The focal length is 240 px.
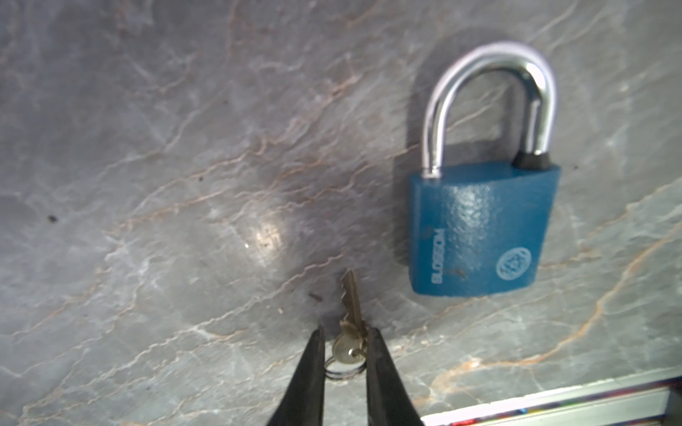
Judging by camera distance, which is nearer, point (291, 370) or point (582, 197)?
point (582, 197)

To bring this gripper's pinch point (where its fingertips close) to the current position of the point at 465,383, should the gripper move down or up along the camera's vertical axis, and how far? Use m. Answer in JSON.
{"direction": "down", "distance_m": 0.028}

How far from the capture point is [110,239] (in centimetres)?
8.2

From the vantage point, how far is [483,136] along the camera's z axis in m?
0.07

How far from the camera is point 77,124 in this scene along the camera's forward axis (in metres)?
0.07

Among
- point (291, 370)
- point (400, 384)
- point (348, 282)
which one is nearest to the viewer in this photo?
point (400, 384)

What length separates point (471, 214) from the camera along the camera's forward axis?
6.2 cm

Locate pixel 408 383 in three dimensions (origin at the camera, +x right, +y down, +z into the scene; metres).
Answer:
(0.030, 0.078, 0.111)

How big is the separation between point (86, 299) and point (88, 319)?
11 mm

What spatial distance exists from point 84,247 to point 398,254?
0.11 m

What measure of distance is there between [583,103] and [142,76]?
0.386 ft

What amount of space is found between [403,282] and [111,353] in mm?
131

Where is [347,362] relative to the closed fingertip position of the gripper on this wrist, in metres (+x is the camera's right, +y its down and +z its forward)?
(0.002, 0.011, 0.004)

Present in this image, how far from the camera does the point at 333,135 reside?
0.223ft

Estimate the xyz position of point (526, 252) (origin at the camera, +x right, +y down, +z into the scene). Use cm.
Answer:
(5.1, 1.2, 6.7)

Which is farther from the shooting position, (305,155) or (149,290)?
(149,290)

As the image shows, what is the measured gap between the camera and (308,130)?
0.07 meters

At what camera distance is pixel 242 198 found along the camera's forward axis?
7.6cm

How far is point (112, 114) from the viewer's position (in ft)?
0.22

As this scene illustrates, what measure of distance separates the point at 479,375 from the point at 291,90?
13.4 cm

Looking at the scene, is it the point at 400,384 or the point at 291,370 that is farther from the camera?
the point at 291,370

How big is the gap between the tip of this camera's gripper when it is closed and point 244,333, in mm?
41

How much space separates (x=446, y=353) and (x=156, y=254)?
121mm

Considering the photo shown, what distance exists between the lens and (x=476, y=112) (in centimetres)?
6.5

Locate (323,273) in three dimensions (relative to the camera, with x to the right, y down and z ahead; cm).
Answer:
(-0.8, 2.3, 8.7)

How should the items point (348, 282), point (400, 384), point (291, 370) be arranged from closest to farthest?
1. point (400, 384)
2. point (348, 282)
3. point (291, 370)

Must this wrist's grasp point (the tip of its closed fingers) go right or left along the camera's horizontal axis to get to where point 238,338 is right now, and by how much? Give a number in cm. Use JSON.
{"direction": "left", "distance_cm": 4.4}
